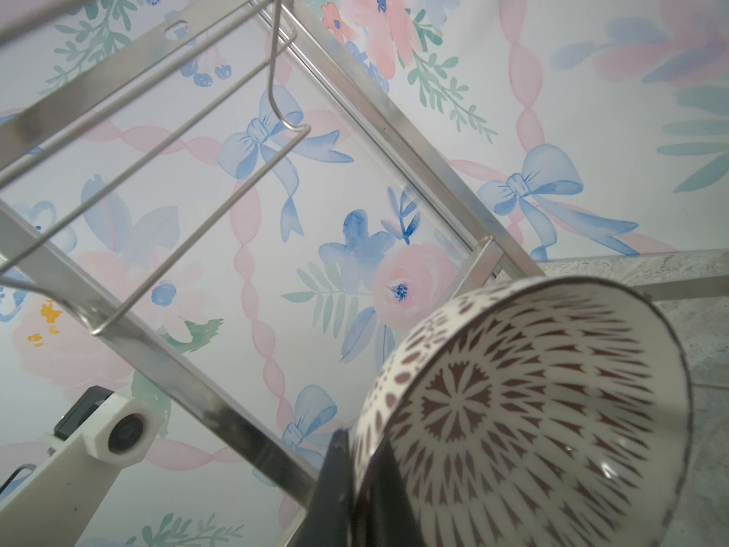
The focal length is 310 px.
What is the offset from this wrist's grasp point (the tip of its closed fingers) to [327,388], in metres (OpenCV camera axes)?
(-0.052, 0.108, 0.358)

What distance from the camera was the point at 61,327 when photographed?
0.363 metres

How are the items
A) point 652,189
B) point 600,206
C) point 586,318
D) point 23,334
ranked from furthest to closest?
point 23,334 → point 600,206 → point 652,189 → point 586,318

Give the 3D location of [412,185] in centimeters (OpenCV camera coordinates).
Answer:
(7.4, -13.0, 48.7)

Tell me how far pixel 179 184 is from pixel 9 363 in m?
0.275

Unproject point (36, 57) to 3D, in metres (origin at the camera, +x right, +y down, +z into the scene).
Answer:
(-0.398, -0.247, 0.364)

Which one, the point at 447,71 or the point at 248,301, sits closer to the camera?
the point at 447,71

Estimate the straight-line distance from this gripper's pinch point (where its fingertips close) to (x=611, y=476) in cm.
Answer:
10.1

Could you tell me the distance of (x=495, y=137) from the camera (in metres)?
0.340

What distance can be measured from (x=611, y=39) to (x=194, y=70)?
46.1 centimetres

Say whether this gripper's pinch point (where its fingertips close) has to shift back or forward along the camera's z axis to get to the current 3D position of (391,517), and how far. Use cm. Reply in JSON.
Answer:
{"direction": "back", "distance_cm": 3.2}

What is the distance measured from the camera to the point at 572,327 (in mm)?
109

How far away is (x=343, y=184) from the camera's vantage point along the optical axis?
18.25 inches

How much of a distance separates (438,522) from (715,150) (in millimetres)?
286

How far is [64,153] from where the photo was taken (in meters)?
0.368

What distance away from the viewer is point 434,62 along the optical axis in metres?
0.325

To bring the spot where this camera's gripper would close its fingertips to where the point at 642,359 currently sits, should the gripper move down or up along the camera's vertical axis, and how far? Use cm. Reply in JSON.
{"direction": "up", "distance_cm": 2.4}

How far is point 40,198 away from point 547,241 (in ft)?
2.052

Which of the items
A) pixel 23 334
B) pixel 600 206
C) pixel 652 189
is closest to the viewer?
pixel 652 189

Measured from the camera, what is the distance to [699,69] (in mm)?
194

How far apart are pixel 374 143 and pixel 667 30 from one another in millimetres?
332

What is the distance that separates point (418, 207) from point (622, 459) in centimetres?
40.9

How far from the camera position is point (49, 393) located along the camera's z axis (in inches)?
14.18

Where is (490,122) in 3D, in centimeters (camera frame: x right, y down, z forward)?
(13.3, -15.1, 33.0)

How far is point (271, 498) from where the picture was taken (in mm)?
431
